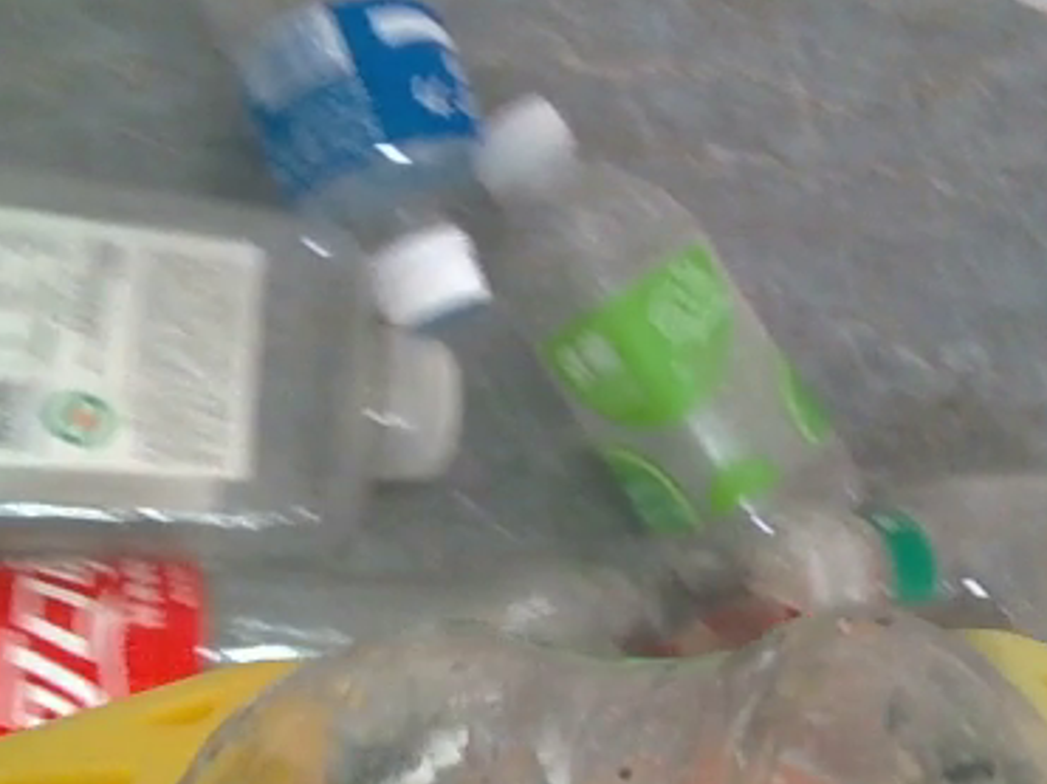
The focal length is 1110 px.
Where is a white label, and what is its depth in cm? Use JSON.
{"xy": [35, 331], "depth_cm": 24.8}
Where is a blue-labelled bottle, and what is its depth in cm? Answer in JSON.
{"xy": [351, 88], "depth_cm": 29.9}
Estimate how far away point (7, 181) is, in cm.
25.6
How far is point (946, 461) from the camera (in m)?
0.443
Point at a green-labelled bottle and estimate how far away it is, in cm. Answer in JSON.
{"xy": [670, 342], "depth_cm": 32.4}
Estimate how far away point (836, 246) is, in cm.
45.4
